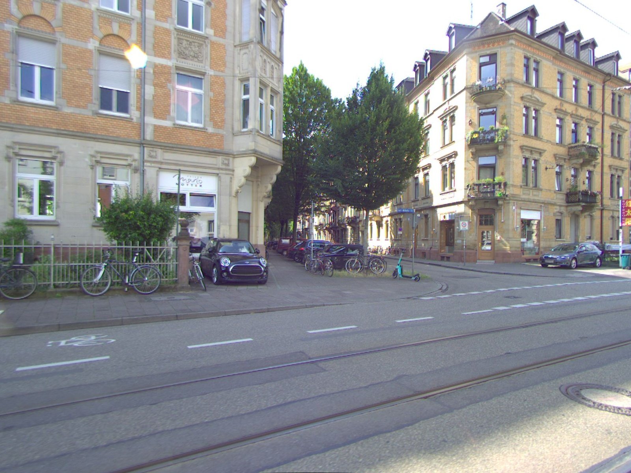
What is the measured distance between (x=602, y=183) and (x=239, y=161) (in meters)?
33.6

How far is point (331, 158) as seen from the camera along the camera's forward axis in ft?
55.4

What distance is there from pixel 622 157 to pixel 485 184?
19390mm

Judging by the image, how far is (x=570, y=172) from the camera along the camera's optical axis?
32.5 metres

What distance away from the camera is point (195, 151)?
1638cm

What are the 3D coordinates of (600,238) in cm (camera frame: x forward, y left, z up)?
(3432, -2505, -16)

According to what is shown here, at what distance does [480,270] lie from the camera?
1988cm

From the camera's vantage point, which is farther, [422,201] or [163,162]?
[422,201]

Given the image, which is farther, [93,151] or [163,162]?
[163,162]

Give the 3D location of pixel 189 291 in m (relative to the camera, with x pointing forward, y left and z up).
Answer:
(10.08, 3.27, -1.38)

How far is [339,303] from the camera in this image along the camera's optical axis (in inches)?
370

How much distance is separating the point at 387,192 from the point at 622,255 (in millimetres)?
17516

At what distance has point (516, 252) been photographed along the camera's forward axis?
27780 mm

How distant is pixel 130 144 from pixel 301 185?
2397 centimetres

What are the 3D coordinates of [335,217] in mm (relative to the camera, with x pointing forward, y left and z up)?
(73564, -3728, 3400)

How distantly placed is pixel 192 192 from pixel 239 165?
93.1 inches

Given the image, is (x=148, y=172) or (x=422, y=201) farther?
(x=422, y=201)

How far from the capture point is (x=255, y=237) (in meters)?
19.2

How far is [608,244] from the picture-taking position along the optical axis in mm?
28965

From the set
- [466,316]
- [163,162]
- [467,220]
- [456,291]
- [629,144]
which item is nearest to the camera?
[466,316]

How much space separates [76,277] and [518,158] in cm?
2862

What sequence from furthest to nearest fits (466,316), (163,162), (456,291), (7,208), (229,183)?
1. (229,183)
2. (163,162)
3. (7,208)
4. (456,291)
5. (466,316)

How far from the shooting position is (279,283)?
12.3m
